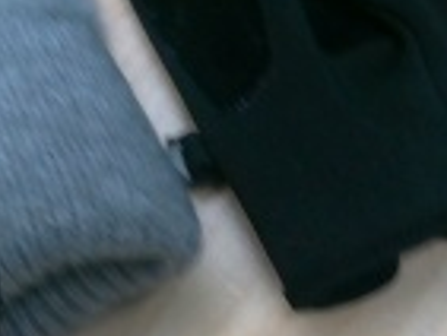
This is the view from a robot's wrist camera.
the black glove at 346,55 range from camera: 0.166 m
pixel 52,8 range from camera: 0.154 m
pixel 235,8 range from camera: 0.174 m
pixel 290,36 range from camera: 0.167 m
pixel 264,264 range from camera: 0.159 m
